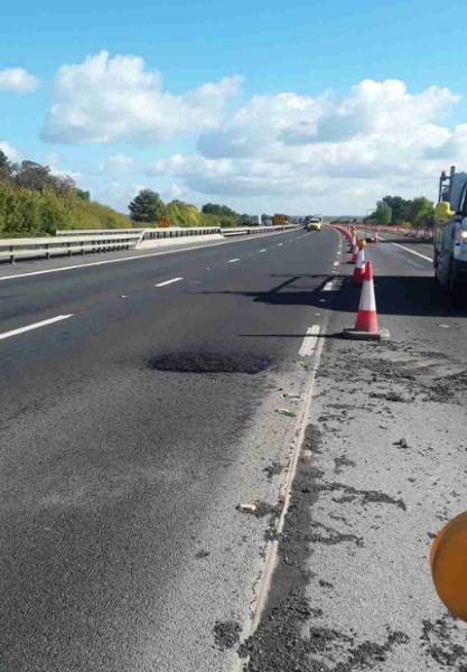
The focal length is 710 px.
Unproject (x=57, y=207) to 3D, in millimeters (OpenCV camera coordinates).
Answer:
(-11845, -8639, 48031)

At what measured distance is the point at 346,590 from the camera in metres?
3.10

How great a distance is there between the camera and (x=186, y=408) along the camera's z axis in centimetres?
610

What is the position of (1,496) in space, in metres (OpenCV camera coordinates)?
(-1.35, 0.93, 4.14)

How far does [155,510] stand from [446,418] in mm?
2911

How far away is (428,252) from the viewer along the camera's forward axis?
3553 cm

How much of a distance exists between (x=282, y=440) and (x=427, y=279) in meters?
15.2

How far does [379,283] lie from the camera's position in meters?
17.9

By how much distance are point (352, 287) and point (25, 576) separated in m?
14.2

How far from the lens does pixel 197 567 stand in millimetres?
3316

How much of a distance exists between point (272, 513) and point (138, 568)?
2.92 feet

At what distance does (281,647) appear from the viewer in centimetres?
269

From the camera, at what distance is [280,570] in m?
3.28

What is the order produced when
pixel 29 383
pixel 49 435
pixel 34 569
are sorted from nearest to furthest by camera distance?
pixel 34 569 → pixel 49 435 → pixel 29 383

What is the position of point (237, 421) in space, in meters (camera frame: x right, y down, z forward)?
(0.04, 0.68, 5.68)

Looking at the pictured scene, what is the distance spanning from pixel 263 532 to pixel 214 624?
86cm

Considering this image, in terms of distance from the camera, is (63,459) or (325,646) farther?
(63,459)

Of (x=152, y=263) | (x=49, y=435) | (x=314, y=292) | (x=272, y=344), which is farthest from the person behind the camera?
(x=152, y=263)

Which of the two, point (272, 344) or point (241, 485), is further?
point (272, 344)

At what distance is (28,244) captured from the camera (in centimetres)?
2675

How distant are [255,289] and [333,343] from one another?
699 cm

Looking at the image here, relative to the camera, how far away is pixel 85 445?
5094 millimetres

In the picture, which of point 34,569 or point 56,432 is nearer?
point 34,569
